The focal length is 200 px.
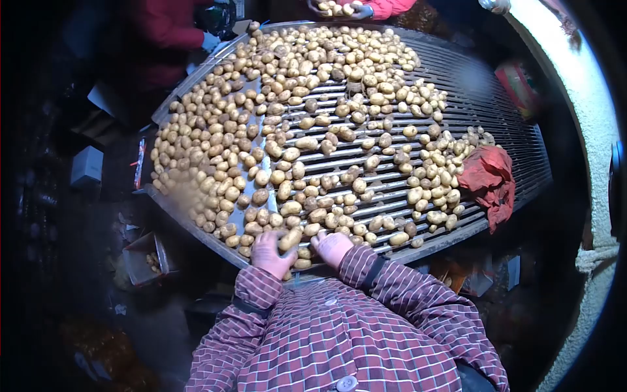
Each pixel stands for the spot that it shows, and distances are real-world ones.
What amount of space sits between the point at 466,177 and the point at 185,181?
93.8cm

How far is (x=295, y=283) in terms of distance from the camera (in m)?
0.485

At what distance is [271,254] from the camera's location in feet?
1.271

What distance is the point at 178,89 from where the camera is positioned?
53.9 centimetres

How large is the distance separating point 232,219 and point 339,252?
314 mm

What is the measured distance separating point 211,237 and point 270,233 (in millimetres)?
202

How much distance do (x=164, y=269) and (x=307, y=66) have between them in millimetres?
961

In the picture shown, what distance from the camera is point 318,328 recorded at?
20.5 cm

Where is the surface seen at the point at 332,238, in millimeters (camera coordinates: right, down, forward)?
(30, 111, 470)

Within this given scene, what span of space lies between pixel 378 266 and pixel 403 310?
113mm

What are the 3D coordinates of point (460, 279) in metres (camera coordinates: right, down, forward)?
(0.757, 0.475, 0.813)

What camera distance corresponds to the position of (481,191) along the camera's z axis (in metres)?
0.595

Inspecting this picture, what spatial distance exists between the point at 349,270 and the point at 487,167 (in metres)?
0.684

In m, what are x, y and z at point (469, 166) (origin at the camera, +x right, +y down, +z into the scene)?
(0.547, -0.093, 0.586)

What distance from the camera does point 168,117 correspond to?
1.817 feet

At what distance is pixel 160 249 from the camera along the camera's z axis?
2.072 ft

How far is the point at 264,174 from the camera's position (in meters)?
0.543

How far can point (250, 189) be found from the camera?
0.561 m
